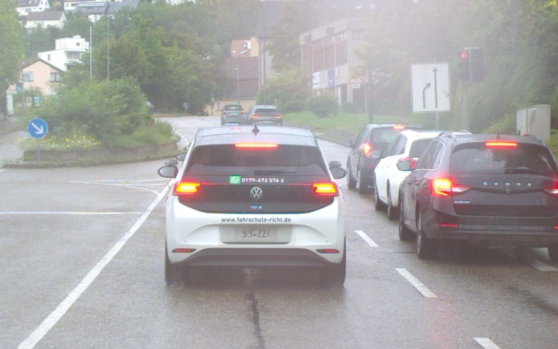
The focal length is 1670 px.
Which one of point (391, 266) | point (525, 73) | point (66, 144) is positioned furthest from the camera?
point (66, 144)

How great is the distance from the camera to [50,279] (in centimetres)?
1687

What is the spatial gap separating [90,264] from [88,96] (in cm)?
3221

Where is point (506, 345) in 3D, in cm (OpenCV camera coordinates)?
(165, 123, 1215)

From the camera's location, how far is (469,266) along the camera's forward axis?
18.8m

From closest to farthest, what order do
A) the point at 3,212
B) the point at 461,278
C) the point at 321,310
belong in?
the point at 321,310
the point at 461,278
the point at 3,212

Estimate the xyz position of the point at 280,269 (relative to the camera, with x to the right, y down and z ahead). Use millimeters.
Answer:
(14, 878, 15573)

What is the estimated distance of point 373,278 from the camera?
686 inches

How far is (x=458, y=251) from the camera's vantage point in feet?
61.4

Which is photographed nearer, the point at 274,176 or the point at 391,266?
the point at 274,176

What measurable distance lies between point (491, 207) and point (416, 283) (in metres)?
2.20

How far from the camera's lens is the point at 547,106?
42.4m

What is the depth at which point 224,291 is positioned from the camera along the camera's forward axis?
51.6 ft

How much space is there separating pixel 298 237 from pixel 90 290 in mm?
2086

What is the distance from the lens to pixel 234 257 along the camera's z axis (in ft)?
50.8

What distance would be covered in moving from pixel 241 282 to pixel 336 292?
0.91 meters

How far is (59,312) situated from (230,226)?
7.19 ft

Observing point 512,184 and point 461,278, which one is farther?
point 512,184

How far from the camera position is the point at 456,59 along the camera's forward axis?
54159 millimetres

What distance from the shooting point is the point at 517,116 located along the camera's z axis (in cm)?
4529

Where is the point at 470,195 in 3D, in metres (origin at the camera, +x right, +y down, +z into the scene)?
(2.13, 0.24, 18.64)

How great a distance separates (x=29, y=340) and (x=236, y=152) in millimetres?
4135

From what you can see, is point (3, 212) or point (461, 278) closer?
point (461, 278)
